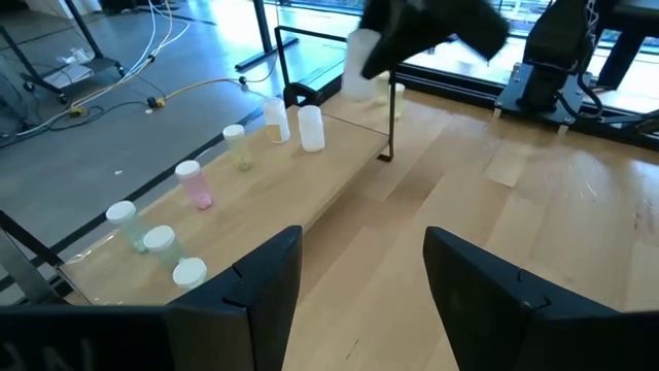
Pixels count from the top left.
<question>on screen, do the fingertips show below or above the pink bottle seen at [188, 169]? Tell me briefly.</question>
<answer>In the image, the fingertips are below the pink bottle seen at [188, 169].</answer>
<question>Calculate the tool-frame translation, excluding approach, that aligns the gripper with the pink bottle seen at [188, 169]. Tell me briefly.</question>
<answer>Go 177 millimeters to the left and 55 millimeters down.</answer>
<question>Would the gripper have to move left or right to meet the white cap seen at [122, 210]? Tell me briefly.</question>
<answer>I'm going with left.</answer>
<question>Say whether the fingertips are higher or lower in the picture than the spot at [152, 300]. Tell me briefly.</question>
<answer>In the picture, the fingertips appear higher than the spot at [152, 300].</answer>
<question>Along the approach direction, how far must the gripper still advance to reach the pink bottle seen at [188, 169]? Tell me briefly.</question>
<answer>It's 271 millimeters.</answer>
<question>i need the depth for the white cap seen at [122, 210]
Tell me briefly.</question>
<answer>About 342 millimeters from the camera.</answer>
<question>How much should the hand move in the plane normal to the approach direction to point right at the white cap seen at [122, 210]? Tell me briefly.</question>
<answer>Shift 229 millimeters to the left and 83 millimeters down.</answer>
